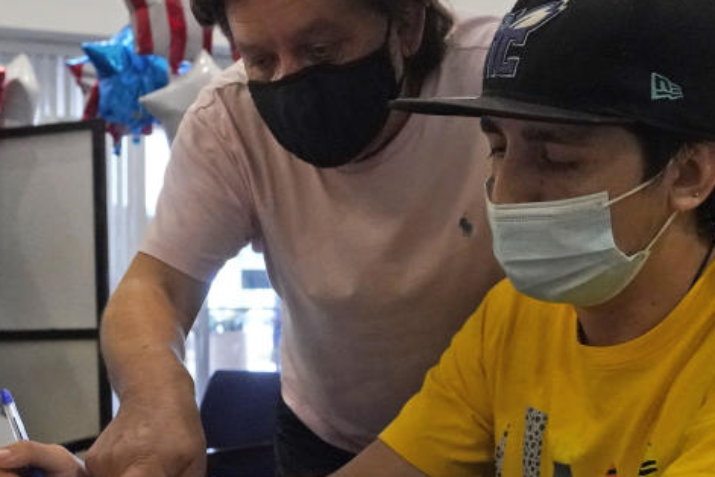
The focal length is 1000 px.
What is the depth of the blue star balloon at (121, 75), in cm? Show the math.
Opposite edges: (124, 27), (124, 134)
Physical size ≈ 36.5 cm
Size in pixels = 134 - 27 = 107 px
Distance = focal length · physical size / size in pixels = 1000 · 36.5 / 107 = 341.1 cm
